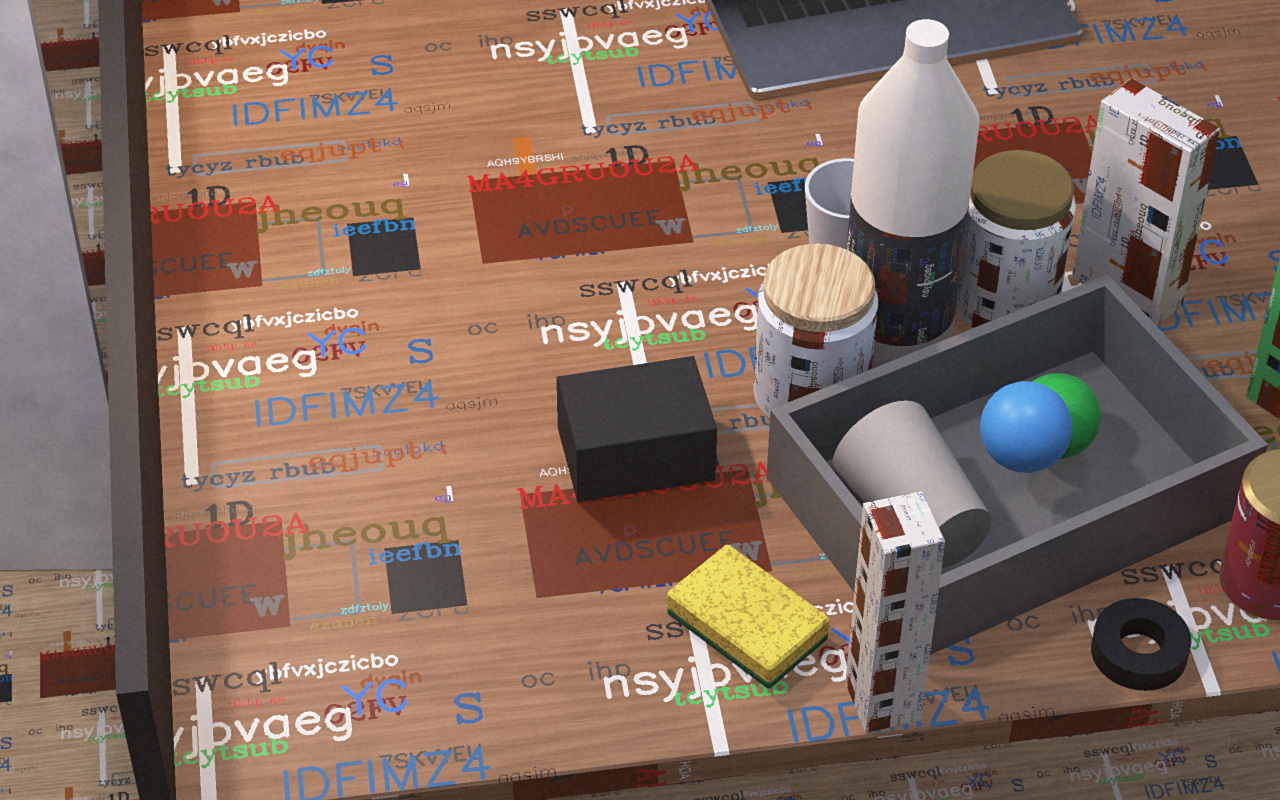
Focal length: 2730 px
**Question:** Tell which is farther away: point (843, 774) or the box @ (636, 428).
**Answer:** point (843, 774)

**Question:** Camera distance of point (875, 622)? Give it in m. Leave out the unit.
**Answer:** 1.81

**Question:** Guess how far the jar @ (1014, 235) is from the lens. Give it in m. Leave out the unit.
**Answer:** 2.07

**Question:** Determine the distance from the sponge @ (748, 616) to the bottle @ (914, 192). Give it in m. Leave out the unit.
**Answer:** 0.33

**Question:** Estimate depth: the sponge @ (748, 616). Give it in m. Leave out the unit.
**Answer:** 1.93

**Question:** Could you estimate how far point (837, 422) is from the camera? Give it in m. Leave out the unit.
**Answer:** 2.04

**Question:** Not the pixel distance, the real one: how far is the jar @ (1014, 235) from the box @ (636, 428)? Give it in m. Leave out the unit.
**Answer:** 0.33

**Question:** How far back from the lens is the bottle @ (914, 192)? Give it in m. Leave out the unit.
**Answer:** 1.98

